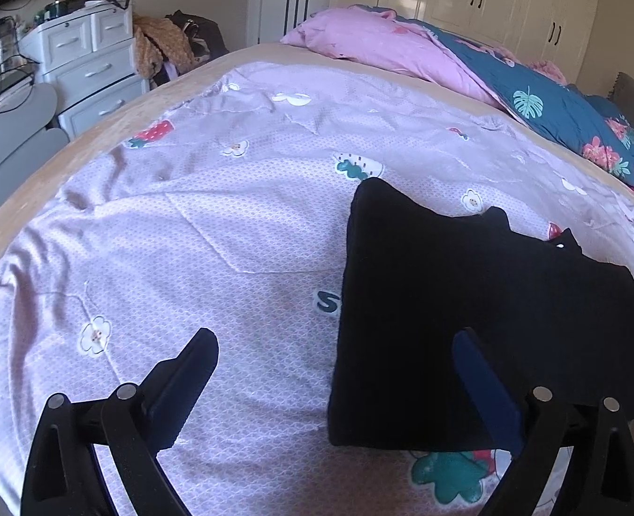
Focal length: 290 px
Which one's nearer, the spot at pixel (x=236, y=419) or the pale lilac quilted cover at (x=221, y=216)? In the depth comparison of the spot at pixel (x=236, y=419) and the pale lilac quilted cover at (x=221, y=216), the closer one is the spot at pixel (x=236, y=419).
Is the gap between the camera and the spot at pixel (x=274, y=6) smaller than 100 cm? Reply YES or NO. NO.
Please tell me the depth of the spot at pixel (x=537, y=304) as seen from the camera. Relative to the camera, the spot at pixel (x=537, y=304) sits at a depth of 19.8 cm.
